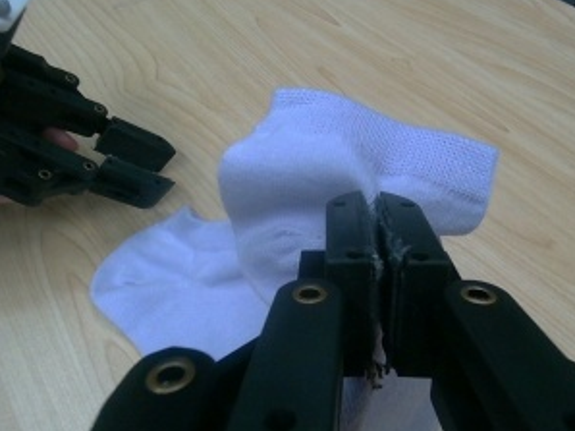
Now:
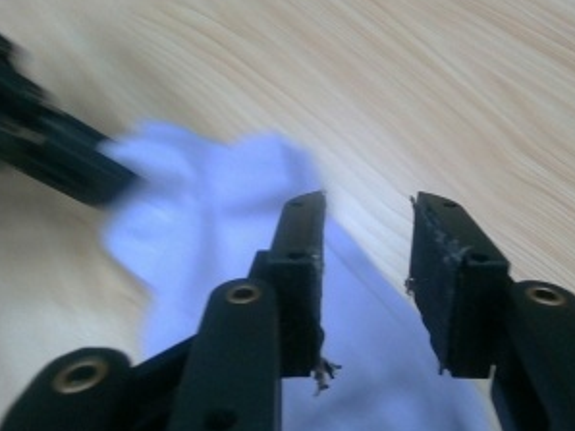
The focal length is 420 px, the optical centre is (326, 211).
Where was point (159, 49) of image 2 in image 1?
[145, 124]
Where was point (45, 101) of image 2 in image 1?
moved
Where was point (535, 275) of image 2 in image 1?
hidden
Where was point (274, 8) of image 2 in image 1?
[246, 88]
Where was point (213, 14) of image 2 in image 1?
[193, 93]
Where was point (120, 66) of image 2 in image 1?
hidden
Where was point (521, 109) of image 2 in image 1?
hidden
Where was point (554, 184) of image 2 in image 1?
[472, 242]
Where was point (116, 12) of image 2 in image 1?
[110, 90]
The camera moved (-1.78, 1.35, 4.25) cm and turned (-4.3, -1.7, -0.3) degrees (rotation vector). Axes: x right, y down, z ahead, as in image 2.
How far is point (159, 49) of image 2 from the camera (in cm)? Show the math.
Same point in image 1: (145, 124)
Lens distortion: small
With the camera's turn undone = (145, 124) rotated by (4.3, 1.7, 0.3) degrees = (157, 91)
Disparity in y = 91 - 49 = 42 px
Pixels from centre = 91 - 211 = -120 px
Depth = (focal length · move down - pixels from centre · move ahead) / disparity = (420 · 1.35 - (-120) · 4.25) / 42 = (567 - (-510)) / 42 = 1077 / 42 = 25.6 cm
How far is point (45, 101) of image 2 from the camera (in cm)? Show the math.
Same point in image 1: it moved, so can't triangulate
Estimated depth ≈ 16.2 cm
